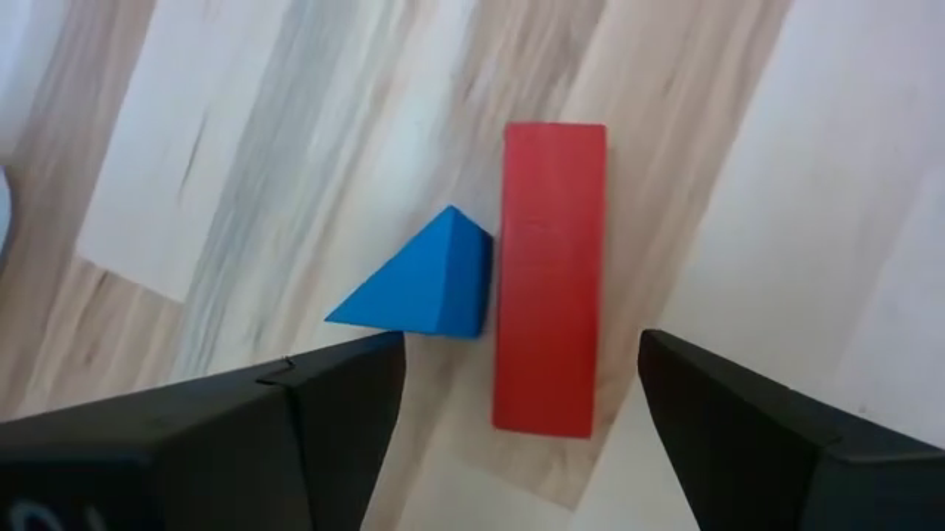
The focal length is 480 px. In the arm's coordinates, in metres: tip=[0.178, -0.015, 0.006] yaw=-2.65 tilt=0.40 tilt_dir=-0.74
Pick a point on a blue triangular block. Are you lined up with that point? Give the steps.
Blue triangular block: pixel (428, 280)
Spot straight below the gripper: (522, 350)
Offset right in the picture ≈ -0.021 m
Offset up in the picture ≈ 0.017 m
Picture right, in the arm's axes = (cos(yaw), sin(yaw)) = (cos(-2.65), sin(-2.65)) = (-0.882, -0.472)
Picture up, in the arm's axes = (-sin(yaw), cos(yaw)) = (0.472, -0.882)
Move = offset right · picture right + offset up · picture up = -0.021 · (-0.882, -0.472) + 0.017 · (0.472, -0.882) = (0.027, -0.005) m
Target = tip + move = (0.178, -0.015) + (0.027, -0.005) = (0.205, -0.020) m
Distance to move = √(0.027² + (-0.005)²) = 0.027 m
Lined up (within 0.02 m)? 0.027 ≥ 0.02, so no
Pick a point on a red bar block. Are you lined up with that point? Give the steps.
Red bar block: pixel (551, 280)
Spot straight below the gripper: (522, 350)
Offset right in the picture ≈ 0.007 m
Offset up in the picture ≈ 0.017 m
Picture right, in the arm's axes = (cos(yaw), sin(yaw)) = (cos(-2.65), sin(-2.65)) = (-0.882, -0.472)
Picture up, in the arm's axes = (-sin(yaw), cos(yaw)) = (0.472, -0.882)
Move = offset right · picture right + offset up · picture up = 0.007 · (-0.882, -0.472) + 0.017 · (0.472, -0.882) = (0.002, -0.018) m
Target = tip + move = (0.178, -0.015) + (0.002, -0.018) = (0.180, -0.033) m
Distance to move = √(0.002² + (-0.018)²) = 0.018 m
Lined up (within 0.02 m)? 0.018 < 0.02, so yes
